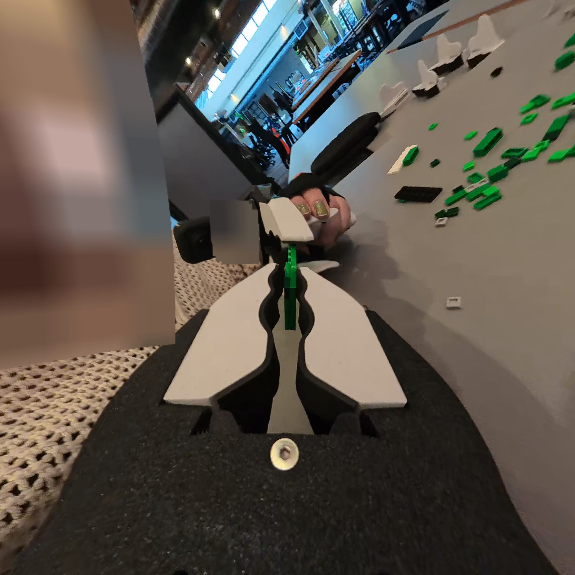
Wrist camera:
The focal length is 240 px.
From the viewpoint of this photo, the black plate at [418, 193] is 254 millimetres away.
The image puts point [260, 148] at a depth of 4948 millimetres.
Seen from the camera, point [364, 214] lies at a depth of 318 millimetres.
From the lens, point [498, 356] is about 130 millimetres away.
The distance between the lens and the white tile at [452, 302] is 162 millimetres.
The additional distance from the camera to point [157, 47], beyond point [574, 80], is 3460 millimetres.
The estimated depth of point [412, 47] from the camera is 820 millimetres.
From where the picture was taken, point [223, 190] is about 682 millimetres away.
